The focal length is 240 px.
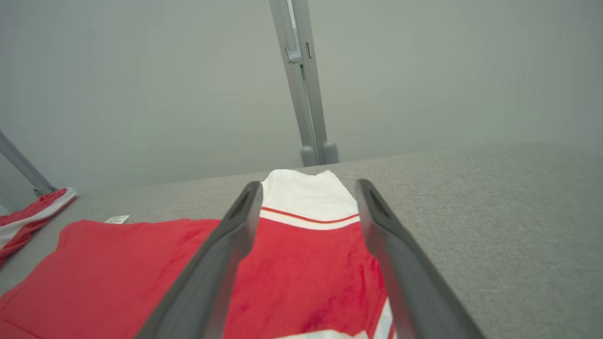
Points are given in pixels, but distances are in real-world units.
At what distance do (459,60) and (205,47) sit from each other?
598mm

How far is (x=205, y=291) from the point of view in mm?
60

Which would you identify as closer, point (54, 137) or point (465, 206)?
point (465, 206)

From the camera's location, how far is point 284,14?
1.659 ft

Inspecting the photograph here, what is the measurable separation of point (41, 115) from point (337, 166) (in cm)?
91.1

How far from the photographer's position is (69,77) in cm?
60.1

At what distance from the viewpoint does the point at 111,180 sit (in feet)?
2.628

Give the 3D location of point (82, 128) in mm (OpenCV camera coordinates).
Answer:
(-667, -125, 690)

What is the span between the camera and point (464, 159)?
12.81 inches

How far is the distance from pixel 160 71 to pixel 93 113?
0.271 meters

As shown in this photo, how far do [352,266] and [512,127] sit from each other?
706 mm

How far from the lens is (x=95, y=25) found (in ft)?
1.731

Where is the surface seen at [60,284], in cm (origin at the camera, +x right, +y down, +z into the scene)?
(-27.6, 13.2, 25.5)

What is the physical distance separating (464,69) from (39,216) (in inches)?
35.70

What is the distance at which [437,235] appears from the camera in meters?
0.227

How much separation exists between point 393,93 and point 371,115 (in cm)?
7.5

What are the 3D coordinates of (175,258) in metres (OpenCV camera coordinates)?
(-0.137, 0.097, 0.252)

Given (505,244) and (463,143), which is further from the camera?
(463,143)

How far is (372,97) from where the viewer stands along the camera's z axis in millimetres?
606

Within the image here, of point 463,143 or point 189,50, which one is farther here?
point 463,143

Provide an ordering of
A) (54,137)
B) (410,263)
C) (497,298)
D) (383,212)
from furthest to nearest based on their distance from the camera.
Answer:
(54,137) → (497,298) → (383,212) → (410,263)

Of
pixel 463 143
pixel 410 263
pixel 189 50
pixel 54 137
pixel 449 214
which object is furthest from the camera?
pixel 54 137

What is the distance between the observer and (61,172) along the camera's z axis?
79.6 centimetres
